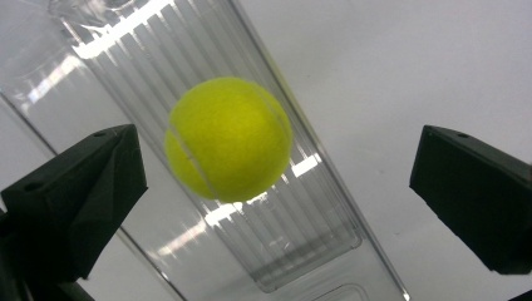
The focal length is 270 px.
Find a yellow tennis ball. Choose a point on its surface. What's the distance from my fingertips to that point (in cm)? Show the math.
Where the fingertips would meet: pixel (278, 138), depth ≈ 10.8 cm
Yellow tennis ball: pixel (228, 138), depth ≈ 11.7 cm
Forward = object depth - fingertip depth = 11.7 - 10.8 = 0.9 cm
Right of the fingertips ≈ -2.1 cm
Down from the fingertips ≈ -0.1 cm
Distance = √(forward² + right² + down²) = √(0.9² + (-2.1)² + (-0.1)²) = 2.3 cm
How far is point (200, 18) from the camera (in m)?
0.164
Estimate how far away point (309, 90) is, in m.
0.178
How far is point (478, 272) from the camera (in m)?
0.222
